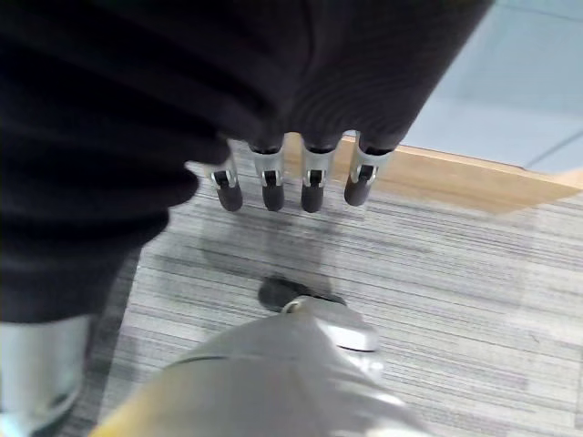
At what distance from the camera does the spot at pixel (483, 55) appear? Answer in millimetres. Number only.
238

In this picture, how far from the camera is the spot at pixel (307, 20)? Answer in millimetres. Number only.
66

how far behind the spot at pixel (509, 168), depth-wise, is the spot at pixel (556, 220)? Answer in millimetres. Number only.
146

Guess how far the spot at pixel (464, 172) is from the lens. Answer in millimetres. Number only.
436

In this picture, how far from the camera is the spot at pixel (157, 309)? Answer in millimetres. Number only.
592

